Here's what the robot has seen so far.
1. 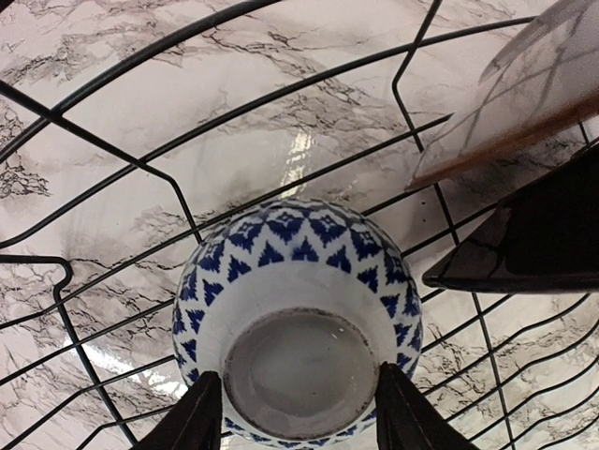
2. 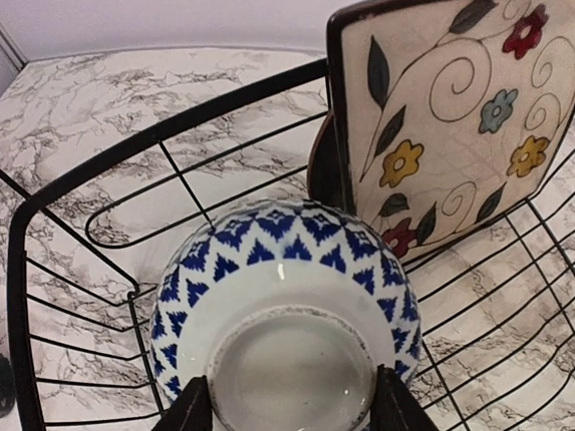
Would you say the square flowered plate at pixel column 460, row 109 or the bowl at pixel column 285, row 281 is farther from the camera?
square flowered plate
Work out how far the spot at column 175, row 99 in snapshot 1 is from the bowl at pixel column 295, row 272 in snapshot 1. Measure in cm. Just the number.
13.5
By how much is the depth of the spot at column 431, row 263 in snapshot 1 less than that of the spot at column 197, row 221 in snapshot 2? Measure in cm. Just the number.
17.0
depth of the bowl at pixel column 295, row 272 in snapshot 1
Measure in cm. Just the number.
9.4
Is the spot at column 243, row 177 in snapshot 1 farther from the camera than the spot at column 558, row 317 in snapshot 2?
No
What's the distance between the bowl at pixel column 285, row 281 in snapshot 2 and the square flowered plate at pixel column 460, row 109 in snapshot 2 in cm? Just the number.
14.9
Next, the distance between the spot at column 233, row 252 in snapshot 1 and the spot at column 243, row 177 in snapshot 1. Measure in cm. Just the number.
7.8
